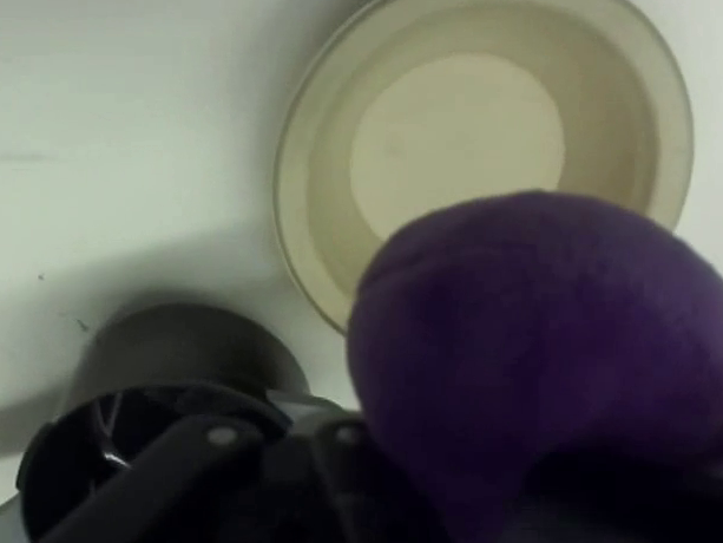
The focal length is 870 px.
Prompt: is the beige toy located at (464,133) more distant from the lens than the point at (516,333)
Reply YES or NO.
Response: YES

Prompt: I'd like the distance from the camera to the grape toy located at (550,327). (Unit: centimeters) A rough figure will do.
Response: 11 cm

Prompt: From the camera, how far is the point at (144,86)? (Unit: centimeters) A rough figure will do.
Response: 34 cm

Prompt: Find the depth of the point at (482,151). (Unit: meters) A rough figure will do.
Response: 0.37 m

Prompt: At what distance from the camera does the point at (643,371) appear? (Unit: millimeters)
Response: 117 mm

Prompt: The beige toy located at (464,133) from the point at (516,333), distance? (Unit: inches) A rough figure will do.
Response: 10 in

